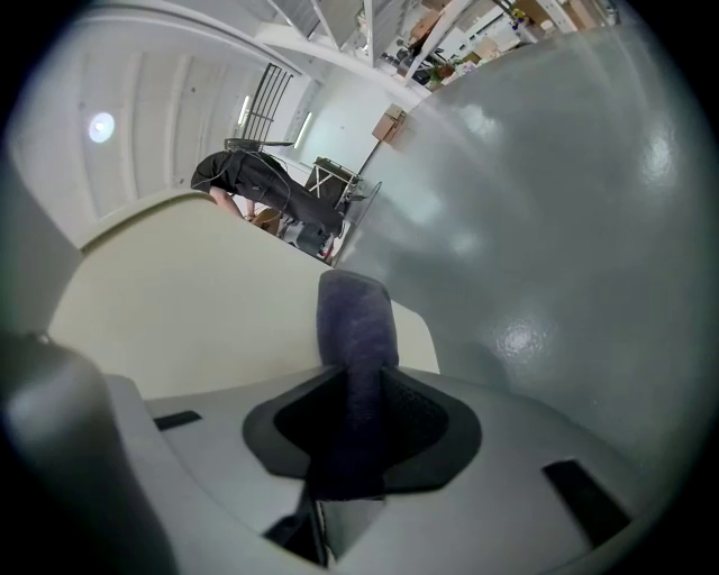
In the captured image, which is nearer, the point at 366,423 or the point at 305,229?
the point at 366,423

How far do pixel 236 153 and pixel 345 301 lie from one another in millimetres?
1546

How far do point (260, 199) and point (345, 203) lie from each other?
7.064 feet

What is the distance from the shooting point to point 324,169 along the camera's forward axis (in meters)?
2.131

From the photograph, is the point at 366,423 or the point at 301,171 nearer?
the point at 366,423

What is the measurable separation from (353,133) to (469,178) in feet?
18.259

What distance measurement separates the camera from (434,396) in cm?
6.7

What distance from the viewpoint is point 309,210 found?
46.86 inches

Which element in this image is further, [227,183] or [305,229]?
[305,229]

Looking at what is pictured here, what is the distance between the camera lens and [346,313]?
11.8 centimetres

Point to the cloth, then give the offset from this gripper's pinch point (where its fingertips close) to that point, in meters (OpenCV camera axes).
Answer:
(355, 337), offset (0.003, -0.016, 0.003)

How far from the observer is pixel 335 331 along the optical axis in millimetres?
116

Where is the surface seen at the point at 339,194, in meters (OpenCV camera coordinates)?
(-0.318, -1.324, 2.397)

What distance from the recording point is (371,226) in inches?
34.58

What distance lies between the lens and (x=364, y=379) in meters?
0.099

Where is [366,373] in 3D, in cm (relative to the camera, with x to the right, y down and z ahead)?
(0.4, 5.9, 10.0)

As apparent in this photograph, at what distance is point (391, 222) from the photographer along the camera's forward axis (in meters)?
0.636

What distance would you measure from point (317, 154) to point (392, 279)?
19.118ft
